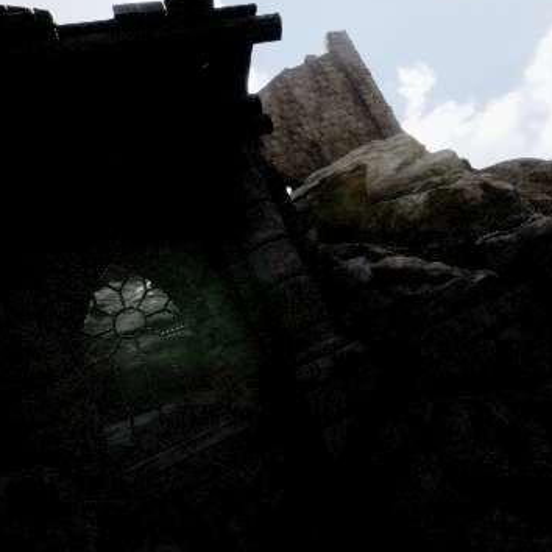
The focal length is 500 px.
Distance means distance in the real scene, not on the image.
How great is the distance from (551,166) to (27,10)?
55.5ft

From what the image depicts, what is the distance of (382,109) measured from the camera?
26133 mm

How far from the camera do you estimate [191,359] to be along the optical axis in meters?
9.38

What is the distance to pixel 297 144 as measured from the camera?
24469mm

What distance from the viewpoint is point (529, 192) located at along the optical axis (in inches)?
620

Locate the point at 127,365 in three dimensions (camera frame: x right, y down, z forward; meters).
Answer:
(-2.64, 1.56, 9.39)

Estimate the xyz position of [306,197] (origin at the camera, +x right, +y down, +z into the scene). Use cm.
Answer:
(102, -261, 1604)

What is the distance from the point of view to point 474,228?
12908 mm

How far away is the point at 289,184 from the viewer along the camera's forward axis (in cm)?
2390

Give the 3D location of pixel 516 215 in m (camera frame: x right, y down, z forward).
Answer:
(6.46, -1.63, 12.84)

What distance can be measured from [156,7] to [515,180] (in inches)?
616

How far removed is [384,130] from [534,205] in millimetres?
11799

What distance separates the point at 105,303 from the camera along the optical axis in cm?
1144

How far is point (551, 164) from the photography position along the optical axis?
16144 millimetres

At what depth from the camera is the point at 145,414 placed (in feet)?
28.1
